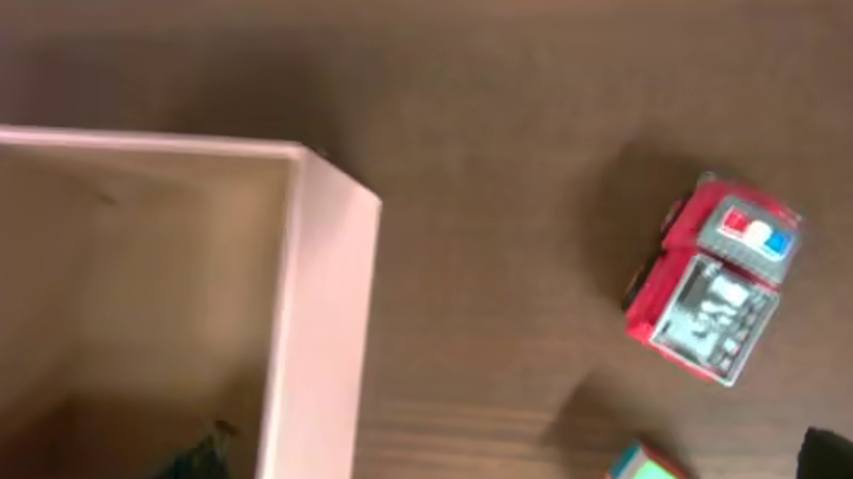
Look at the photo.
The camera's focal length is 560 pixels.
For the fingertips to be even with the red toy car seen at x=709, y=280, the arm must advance 14 centimetres.
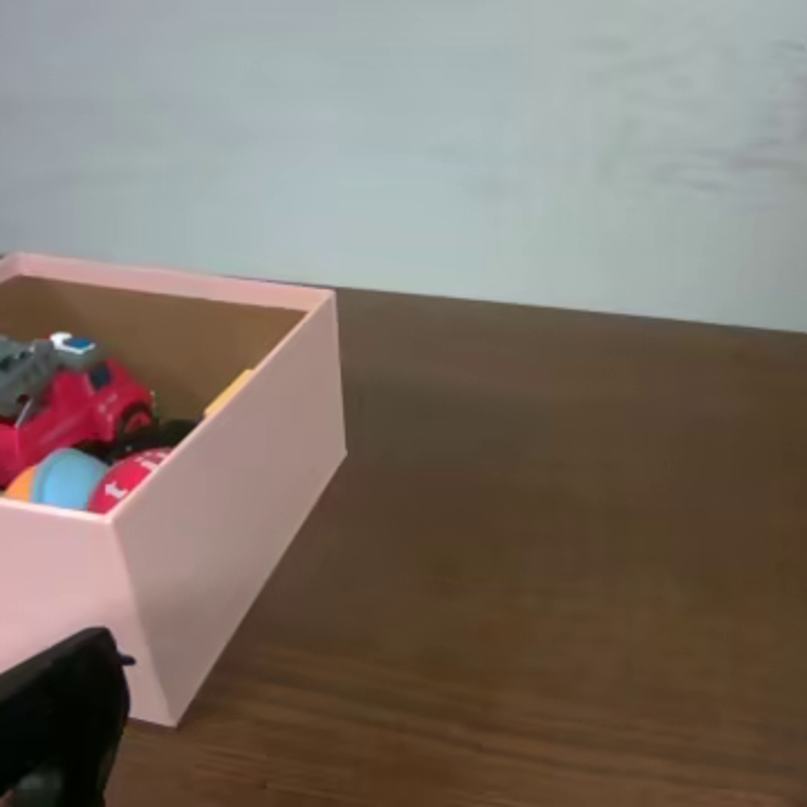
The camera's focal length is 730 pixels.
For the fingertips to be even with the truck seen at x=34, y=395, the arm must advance 24 centimetres.
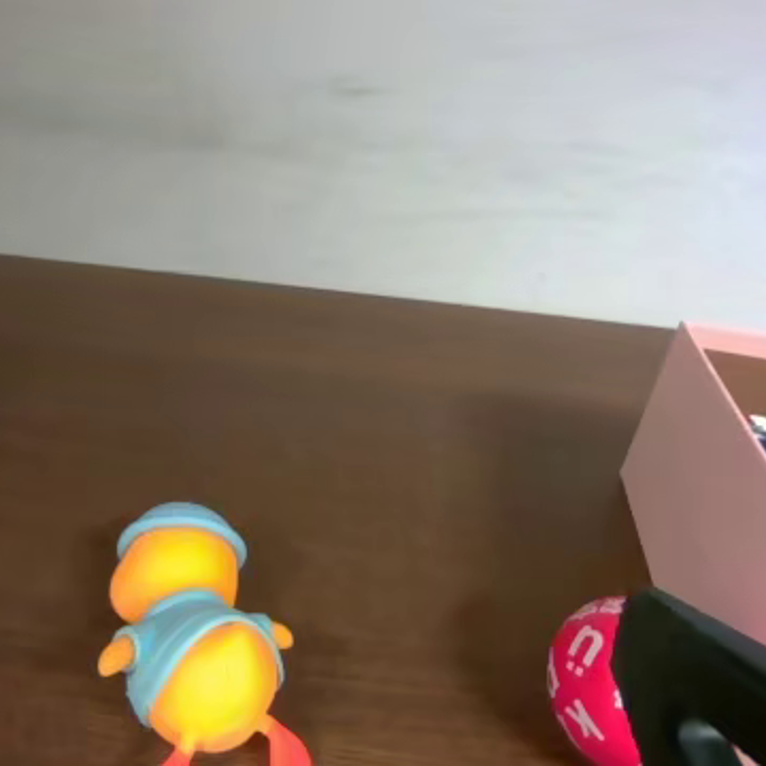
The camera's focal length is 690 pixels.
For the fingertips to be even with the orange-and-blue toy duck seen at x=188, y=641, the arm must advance 11 centimetres.
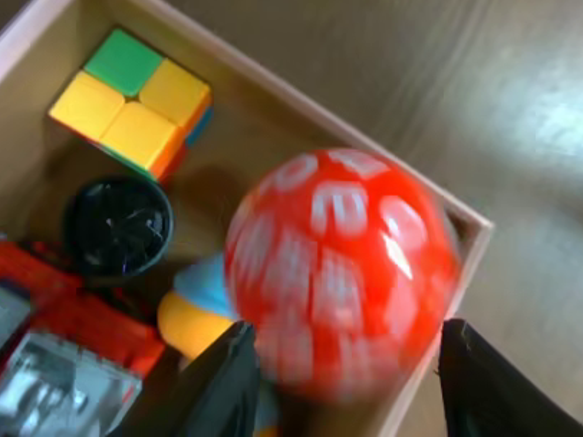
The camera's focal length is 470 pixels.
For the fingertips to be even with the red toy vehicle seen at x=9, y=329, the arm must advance 6 centimetres.
